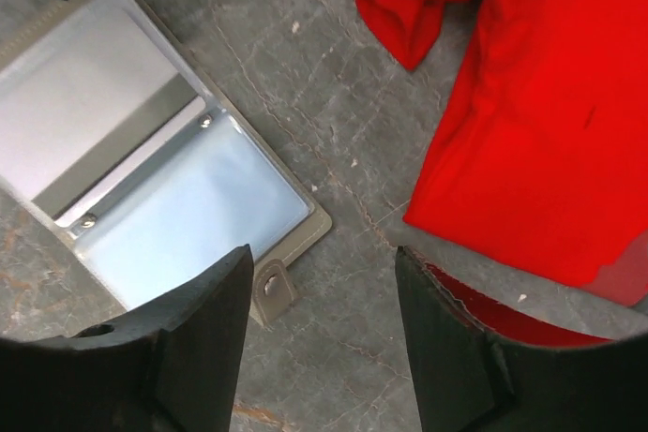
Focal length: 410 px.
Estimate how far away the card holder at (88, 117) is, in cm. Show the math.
Real span ≈ 17.4 cm
Edges: (15, 36), (265, 323)
Span in the image = √((265 - 15)² + (323 - 36)²) = 381 px
Distance = focal length × real span / span in the image = 410 × 17.4 / 381 = 18.7 cm
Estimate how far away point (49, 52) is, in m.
0.17
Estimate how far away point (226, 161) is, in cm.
18.8
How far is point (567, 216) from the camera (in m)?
0.22
